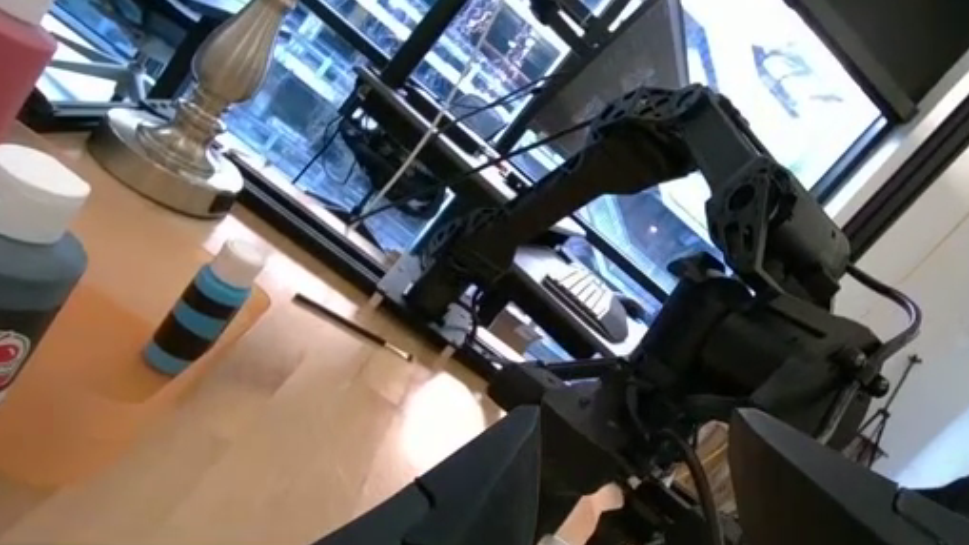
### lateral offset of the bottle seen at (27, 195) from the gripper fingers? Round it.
8 inches left

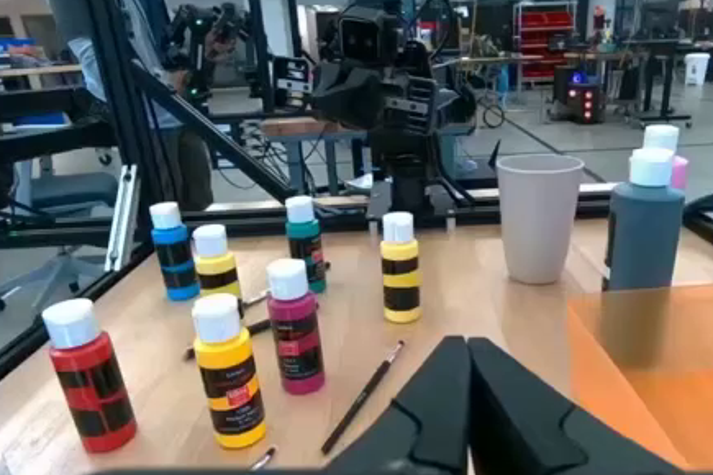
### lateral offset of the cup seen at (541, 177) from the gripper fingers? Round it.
4 inches right

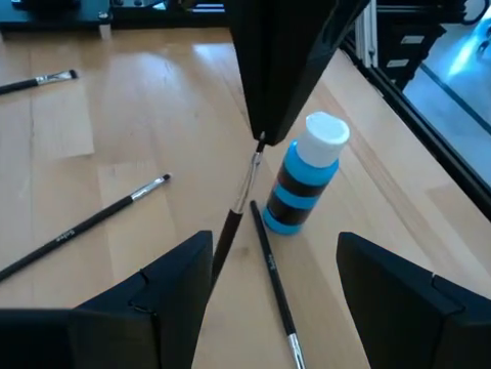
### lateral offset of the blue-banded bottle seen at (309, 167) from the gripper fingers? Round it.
1 inch right

